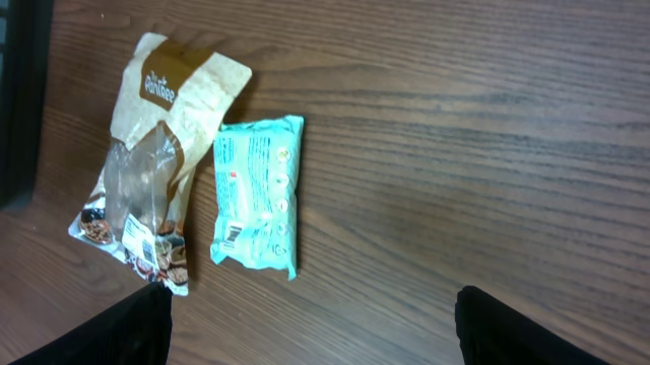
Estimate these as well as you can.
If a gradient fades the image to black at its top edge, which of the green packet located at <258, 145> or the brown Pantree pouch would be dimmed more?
The brown Pantree pouch.
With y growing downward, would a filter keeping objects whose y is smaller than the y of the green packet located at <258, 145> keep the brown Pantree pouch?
Yes.
